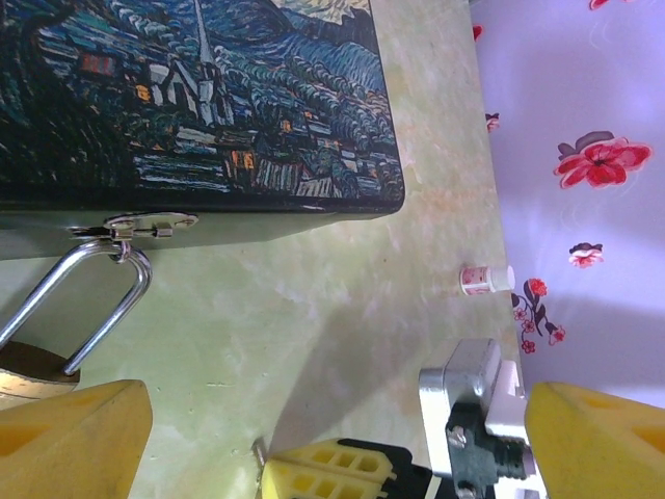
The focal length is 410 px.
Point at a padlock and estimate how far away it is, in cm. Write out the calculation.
Position in the image: (33, 373)
Opposite edges: (27, 298), (94, 347)
Size in the image = √((94 − 27)² + (347 − 298)²) = 83 px
Physical size ≈ 2.5 cm
Distance = focal length × physical size ÷ size in the image = 410 × 2.5 ÷ 83 = 12.3 cm
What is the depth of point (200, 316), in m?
0.192
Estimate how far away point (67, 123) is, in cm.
8.0
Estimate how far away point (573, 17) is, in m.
0.632
